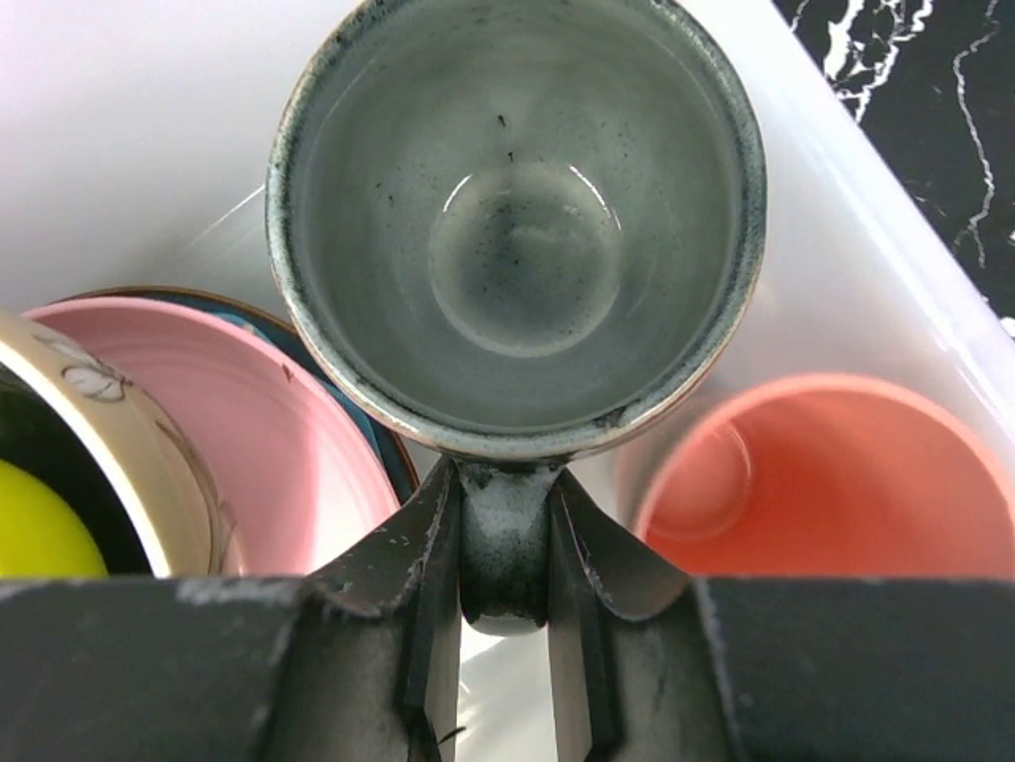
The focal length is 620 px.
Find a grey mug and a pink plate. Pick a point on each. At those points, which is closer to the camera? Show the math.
Grey mug: pixel (516, 207), depth ≈ 13.6 cm
Pink plate: pixel (302, 429), depth ≈ 21.5 cm
Depths: 13.6 < 21.5
Closer: grey mug
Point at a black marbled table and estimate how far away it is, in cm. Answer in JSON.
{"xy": [936, 96], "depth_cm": 25.8}
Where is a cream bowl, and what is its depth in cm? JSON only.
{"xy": [111, 445], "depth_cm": 13.1}
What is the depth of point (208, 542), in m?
0.146
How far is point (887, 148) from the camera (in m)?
0.260
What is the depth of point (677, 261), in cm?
11.9
